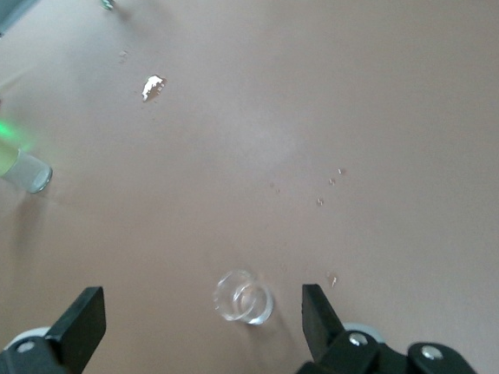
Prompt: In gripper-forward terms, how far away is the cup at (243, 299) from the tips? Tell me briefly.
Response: That'd be 231 mm.

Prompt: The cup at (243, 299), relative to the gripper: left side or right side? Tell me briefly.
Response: right

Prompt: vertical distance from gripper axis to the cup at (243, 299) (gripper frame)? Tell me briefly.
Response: Approximately 130 mm down.

